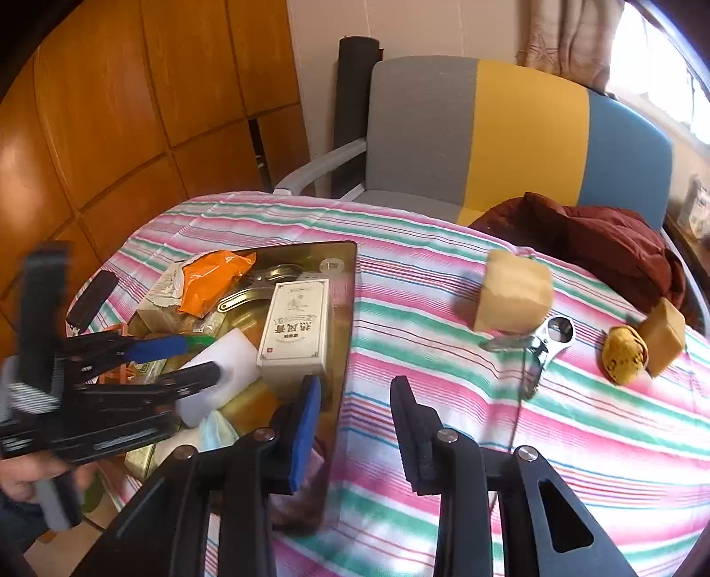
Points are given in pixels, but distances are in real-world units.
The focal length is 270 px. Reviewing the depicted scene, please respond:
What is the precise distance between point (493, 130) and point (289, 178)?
0.63 m

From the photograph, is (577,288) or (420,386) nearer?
(420,386)

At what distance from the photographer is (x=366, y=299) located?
0.989 ft

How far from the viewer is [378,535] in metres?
0.14

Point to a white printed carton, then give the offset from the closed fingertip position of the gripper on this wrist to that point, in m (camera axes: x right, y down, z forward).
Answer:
(297,329), offset (-0.044, -0.022, 0.082)

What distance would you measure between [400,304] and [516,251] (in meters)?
0.23

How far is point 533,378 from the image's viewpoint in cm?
21.1

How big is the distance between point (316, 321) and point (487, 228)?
58.9cm

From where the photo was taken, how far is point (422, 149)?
77.6 cm

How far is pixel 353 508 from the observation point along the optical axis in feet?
0.52

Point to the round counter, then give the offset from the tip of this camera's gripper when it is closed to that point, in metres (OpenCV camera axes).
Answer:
(444, 275), offset (0.108, -0.079, 0.185)

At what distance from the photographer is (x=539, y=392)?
7.96 inches

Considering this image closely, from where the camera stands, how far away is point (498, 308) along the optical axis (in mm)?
225

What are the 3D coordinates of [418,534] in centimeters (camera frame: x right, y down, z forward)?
(4.6, 15.7, 14.1)

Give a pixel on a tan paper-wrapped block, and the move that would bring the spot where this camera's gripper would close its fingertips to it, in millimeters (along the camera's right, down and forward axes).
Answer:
[510,291], offset (140, -54, 86)

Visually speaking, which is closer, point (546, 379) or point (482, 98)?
point (546, 379)

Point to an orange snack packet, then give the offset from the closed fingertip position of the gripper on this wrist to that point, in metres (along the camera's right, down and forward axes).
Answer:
(213,275), offset (-0.147, -0.074, 0.130)

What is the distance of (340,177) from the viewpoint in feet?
3.46

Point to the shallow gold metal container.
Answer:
[349, 284]

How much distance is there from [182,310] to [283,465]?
0.22 metres

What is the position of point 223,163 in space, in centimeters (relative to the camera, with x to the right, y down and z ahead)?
(-51.3, -58.6, 88.3)

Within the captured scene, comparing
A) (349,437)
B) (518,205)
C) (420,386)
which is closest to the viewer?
(349,437)
